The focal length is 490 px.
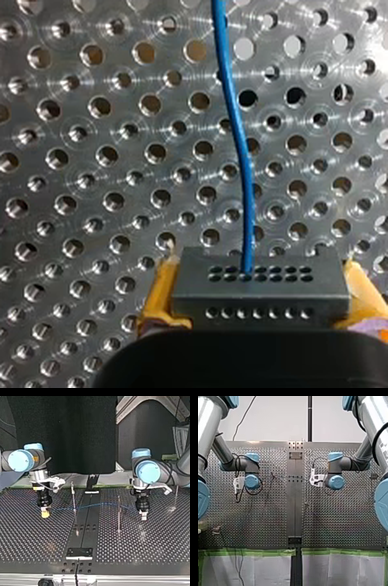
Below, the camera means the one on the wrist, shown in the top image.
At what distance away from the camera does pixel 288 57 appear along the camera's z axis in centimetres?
19.7

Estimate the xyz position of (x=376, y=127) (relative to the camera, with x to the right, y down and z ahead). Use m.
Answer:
(0.078, -0.029, 0.204)

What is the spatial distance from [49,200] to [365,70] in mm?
145

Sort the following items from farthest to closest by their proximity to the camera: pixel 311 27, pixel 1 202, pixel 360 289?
pixel 1 202 > pixel 311 27 > pixel 360 289

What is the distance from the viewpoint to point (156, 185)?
8.43 inches

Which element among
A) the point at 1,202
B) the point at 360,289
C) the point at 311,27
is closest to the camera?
the point at 360,289

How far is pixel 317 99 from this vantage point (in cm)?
20.2

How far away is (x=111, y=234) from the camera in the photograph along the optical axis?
0.725 ft

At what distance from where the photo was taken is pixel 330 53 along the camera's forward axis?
196 millimetres

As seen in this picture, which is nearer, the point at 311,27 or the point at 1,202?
the point at 311,27

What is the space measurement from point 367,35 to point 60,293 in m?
0.174

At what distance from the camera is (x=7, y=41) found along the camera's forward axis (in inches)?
7.85

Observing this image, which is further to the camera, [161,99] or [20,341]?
[20,341]

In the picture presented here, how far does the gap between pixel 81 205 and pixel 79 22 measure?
0.074 m

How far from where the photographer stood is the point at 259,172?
0.211m

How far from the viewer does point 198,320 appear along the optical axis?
115mm

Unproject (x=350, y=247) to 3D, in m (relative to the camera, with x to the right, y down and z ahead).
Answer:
(0.072, 0.025, 0.220)

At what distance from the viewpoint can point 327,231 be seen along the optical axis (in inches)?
8.59

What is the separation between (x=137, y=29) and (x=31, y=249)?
10.6cm

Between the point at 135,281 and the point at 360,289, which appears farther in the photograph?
the point at 135,281

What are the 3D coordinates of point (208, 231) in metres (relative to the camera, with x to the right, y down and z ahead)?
(0.007, 0.017, 0.222)

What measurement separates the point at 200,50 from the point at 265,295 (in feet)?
0.393

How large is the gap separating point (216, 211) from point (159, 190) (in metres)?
0.027
